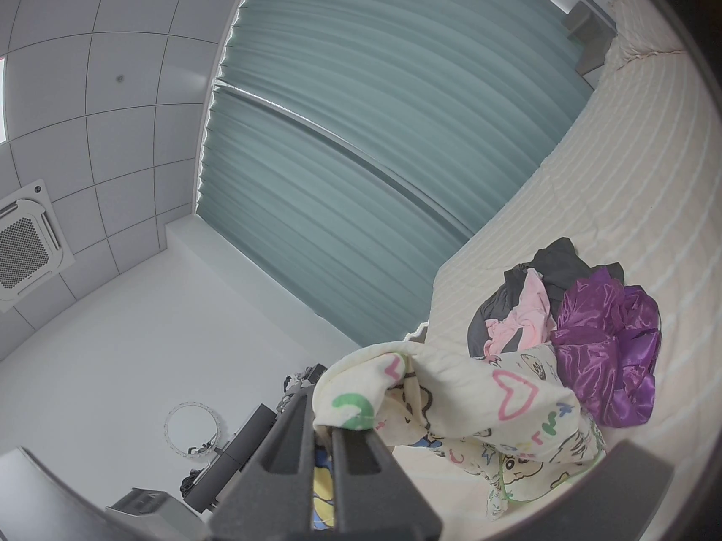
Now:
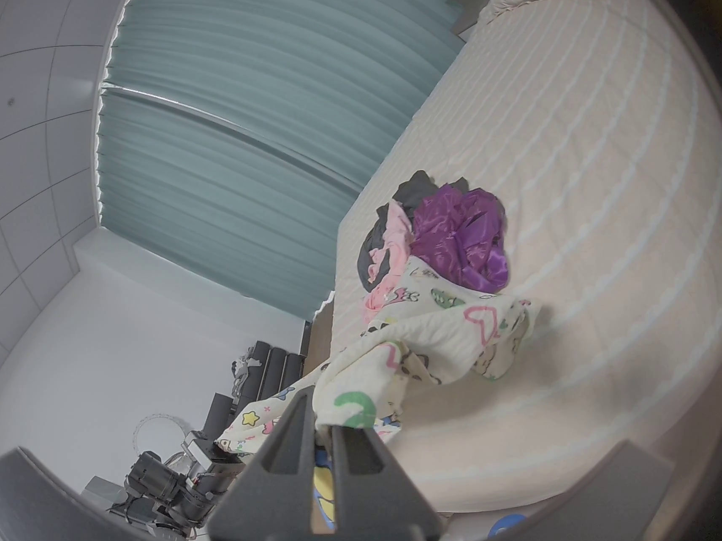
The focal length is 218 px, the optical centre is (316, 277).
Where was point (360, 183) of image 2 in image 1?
[471, 228]
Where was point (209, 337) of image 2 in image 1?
[271, 345]
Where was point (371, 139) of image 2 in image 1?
[490, 181]
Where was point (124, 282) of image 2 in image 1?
[206, 271]
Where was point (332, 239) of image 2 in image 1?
[425, 280]
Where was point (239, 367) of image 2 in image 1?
[292, 384]
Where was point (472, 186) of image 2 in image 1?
[628, 278]
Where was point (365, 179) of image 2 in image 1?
[477, 225]
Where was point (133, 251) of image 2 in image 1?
[221, 244]
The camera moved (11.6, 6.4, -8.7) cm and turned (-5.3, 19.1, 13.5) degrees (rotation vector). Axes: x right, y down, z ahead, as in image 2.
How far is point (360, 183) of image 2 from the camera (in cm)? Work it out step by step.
Match in image 1: (471, 228)
Lens distortion: too large to triangulate
Depth ≈ 152.9 cm
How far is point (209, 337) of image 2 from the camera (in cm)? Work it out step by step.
Match in image 1: (271, 345)
Lens distortion: too large to triangulate
Depth ≈ 221.1 cm
